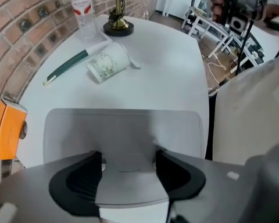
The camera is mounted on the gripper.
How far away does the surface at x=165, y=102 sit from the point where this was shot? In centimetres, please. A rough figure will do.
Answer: Depth: 19 centimetres.
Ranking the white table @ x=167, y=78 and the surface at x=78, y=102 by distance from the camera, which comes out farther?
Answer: It's the white table @ x=167, y=78.
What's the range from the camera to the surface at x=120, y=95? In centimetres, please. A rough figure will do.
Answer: 18 centimetres.
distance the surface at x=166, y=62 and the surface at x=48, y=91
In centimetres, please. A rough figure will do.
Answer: Around 33 centimetres.
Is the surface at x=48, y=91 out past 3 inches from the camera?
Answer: yes
